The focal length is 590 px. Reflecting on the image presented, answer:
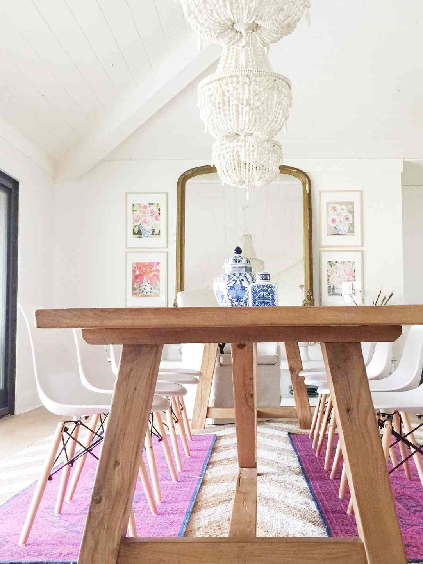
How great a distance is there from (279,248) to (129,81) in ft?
7.04

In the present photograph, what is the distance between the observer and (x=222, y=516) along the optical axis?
2.03m

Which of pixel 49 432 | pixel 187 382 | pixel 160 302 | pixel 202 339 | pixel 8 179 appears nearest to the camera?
pixel 202 339

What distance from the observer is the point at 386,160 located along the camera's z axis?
585 centimetres

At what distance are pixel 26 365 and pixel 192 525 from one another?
11.5 feet

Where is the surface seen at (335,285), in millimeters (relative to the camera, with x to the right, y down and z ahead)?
(1236, 35, 5792)

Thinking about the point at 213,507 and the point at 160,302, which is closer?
the point at 213,507

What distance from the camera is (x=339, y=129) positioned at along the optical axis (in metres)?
5.57

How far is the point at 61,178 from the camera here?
5946mm

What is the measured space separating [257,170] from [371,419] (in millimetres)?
2569

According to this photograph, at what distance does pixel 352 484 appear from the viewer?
1.37 meters

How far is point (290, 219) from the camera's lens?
233 inches

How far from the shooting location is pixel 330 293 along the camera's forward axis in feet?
19.0

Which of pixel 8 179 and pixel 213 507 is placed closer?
pixel 213 507

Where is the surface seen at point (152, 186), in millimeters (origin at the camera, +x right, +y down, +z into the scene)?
(-596, -966, 5982)

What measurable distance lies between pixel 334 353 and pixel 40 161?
4660mm

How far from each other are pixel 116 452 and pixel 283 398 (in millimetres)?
4395

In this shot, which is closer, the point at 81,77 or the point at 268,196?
the point at 81,77

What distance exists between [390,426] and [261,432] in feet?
5.76

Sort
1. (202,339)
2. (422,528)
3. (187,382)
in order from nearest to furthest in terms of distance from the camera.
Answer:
(202,339) < (422,528) < (187,382)

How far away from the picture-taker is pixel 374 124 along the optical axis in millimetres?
5498

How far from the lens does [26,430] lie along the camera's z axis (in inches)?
161

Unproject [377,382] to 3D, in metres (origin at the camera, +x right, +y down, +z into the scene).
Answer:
(0.80, 0.49, 2.80)
